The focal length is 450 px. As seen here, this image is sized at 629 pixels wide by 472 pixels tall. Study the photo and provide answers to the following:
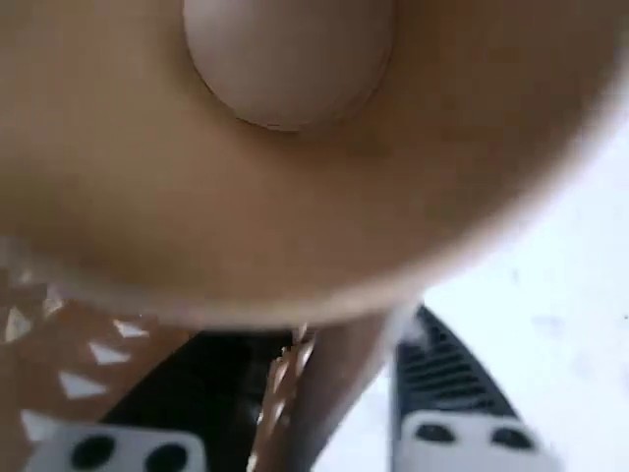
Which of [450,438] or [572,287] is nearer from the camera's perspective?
[450,438]

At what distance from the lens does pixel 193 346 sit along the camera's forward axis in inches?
4.05

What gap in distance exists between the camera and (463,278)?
8.97 inches

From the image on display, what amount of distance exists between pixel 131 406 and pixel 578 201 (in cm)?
21.6

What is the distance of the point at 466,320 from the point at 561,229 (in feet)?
0.212

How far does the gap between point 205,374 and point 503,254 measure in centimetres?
17.6

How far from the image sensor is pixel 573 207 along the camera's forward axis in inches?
8.58

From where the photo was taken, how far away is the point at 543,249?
0.223 meters

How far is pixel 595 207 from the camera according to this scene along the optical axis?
217 millimetres

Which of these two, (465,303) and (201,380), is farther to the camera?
(465,303)

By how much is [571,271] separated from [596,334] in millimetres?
38

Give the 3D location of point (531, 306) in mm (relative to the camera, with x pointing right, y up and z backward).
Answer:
(114, -39, -229)

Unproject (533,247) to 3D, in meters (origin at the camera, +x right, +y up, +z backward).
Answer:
(0.111, -0.009, -0.223)

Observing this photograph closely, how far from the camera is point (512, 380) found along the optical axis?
238mm

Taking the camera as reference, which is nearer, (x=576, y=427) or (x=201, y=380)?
(x=201, y=380)

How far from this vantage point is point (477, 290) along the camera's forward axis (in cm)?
22.9

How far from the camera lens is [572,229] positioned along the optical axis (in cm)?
22.0

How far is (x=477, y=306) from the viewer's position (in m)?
0.231

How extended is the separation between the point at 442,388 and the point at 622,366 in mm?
205

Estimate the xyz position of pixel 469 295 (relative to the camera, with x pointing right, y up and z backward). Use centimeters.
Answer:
(8.2, -3.4, -23.0)
